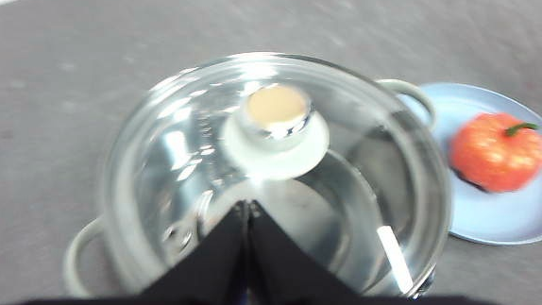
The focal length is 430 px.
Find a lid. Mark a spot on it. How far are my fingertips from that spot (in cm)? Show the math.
Where the fingertips would meet: pixel (246, 214), depth ≈ 13.3 cm
Lid: pixel (291, 132), depth ≈ 25.5 cm
Ahead = object depth − fingertip depth = 25.5 − 13.3 = 12.2 cm
Right of the fingertips ≈ 2.7 cm
Down from the fingertips ≈ -2.4 cm
Distance = √(ahead² + right² + down²) = √(12.2² + 2.7² + (-2.4)²) = 12.7 cm
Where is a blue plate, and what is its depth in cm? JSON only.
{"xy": [500, 219], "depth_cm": 42.2}
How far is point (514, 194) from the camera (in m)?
0.438
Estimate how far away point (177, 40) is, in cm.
61.5
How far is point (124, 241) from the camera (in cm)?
27.7
